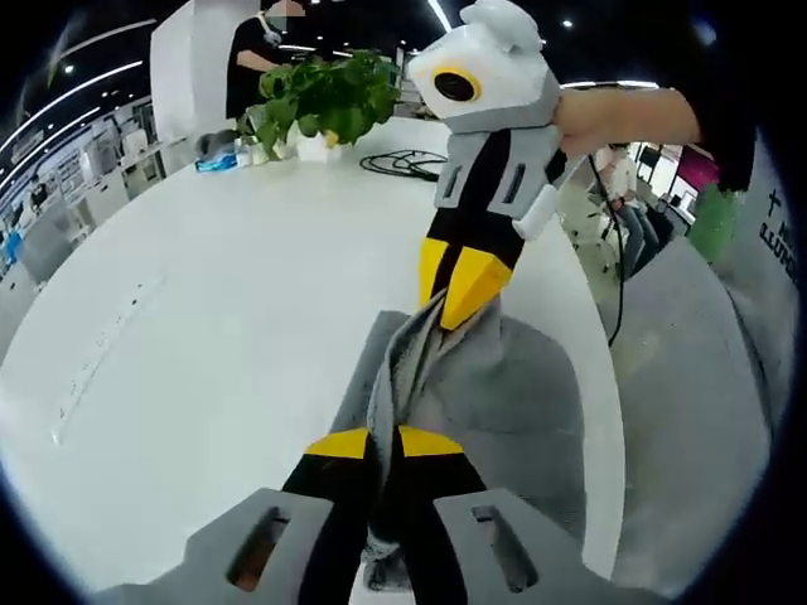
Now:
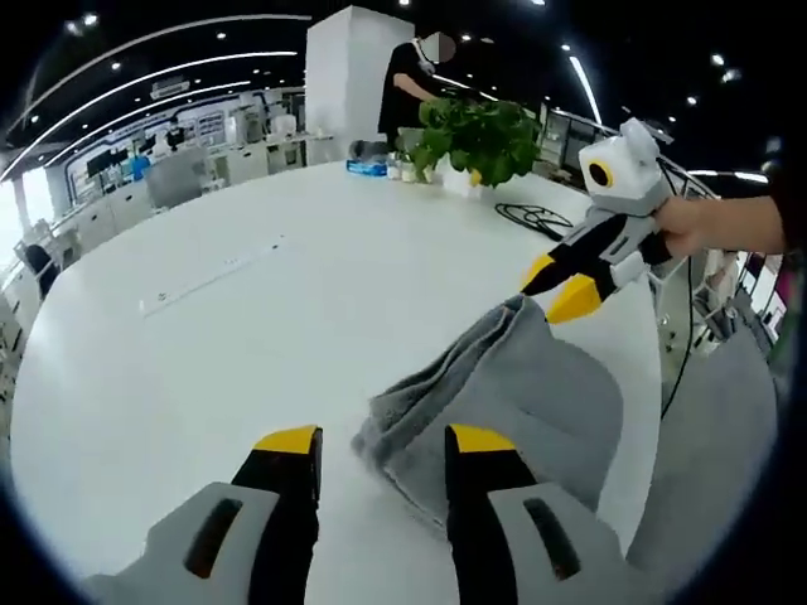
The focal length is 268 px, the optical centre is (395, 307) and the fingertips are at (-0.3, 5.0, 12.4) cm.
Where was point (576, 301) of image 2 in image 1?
[480, 287]
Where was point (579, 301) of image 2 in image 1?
[483, 286]
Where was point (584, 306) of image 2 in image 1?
[490, 287]
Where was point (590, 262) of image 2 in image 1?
[479, 224]
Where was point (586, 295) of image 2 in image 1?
[490, 274]
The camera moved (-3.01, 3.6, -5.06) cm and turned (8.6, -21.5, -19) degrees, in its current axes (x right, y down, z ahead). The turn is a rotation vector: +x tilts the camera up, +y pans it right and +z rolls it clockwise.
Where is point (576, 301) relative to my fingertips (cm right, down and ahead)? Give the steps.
Same point in image 1: (480, 287)
Lens distortion: large, but it mostly cancels out here
With the camera's turn undone = (480, 287) rotated by (-8.6, 21.5, 19) degrees = (607, 382)
Disparity in y = 382 - 301 = 81 px
Pixels from centre = 382 - 307 = 75 px
Depth = (focal length * move down - pixels from centre * move ahead) / disparity = (268 * 3.6 - 75 * (-5.06)) / 81 = (964.8 - (-379.5)) / 81 = 1344.3 / 81 = 16.6 cm
Right of the camera ≈ 13.6 cm
Down from the camera ≈ -0.4 cm
From the fingertips = (right, down, depth) - fingertips = (13.6, -0.4, 16.6) - (-0.3, 5.0, 12.4) = (13.9, -5.4, 4.2) cm
If I closed now, would that point be between the fingertips? no
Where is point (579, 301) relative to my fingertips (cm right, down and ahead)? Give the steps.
Same point in image 1: (483, 286)
Lens distortion: large, but it mostly cancels out here
With the camera's turn undone = (483, 286) rotated by (-8.6, 21.5, 19) degrees = (612, 383)
Disparity in y = 383 - 301 = 82 px
Pixels from centre = 383 - 307 = 76 px
Depth = (focal length * move down - pixels from centre * move ahead) / disparity = (268 * 3.6 - 76 * (-5.06)) / 82 = (964.8 - (-384.56)) / 82 = 1349.36 / 82 = 16.5 cm
Right of the camera ≈ 13.7 cm
Down from the camera ≈ -0.4 cm
From the fingertips = (right, down, depth) - fingertips = (13.7, -0.4, 16.5) - (-0.3, 5.0, 12.4) = (14.0, -5.4, 4.1) cm
If I closed now, would that point be between the fingertips? no
